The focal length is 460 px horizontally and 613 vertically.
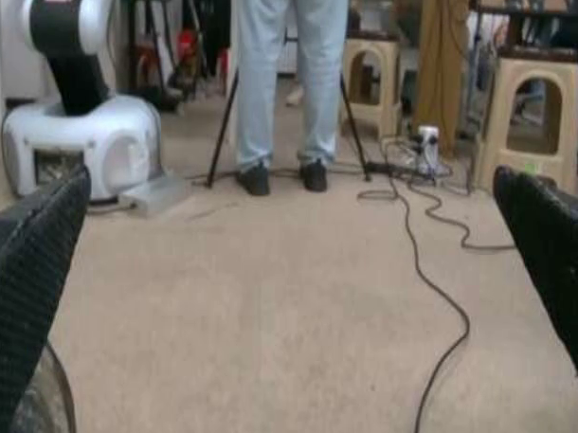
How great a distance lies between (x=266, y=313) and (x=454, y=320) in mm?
429

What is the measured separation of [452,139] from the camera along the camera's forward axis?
7.353ft

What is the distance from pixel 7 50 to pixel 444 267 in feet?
7.472

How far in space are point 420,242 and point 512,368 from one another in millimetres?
504

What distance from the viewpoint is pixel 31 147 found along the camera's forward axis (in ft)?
4.534

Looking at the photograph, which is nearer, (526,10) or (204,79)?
(526,10)

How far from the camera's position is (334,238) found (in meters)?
1.429

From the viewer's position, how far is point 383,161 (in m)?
2.056

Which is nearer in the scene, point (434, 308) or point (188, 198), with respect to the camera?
point (434, 308)

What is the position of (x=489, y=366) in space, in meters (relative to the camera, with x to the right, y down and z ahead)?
(0.398, 0.222, 0.975)

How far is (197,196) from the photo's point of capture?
1617mm

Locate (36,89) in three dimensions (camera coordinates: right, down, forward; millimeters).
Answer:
(-1395, -525, 2424)

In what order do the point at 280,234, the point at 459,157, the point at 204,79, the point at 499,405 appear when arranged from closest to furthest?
the point at 499,405 < the point at 280,234 < the point at 459,157 < the point at 204,79

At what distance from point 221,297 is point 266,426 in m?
0.356

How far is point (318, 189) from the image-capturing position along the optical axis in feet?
5.771

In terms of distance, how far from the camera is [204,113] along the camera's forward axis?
279.8 centimetres

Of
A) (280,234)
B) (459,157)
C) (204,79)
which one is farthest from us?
(204,79)

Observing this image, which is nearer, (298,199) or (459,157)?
(298,199)

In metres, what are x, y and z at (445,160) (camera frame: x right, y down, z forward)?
(0.732, -0.202, 2.225)

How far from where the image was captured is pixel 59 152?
1397 mm

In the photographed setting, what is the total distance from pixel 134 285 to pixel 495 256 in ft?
3.356

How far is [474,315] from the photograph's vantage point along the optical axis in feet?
3.724

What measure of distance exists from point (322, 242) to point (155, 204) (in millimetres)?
543
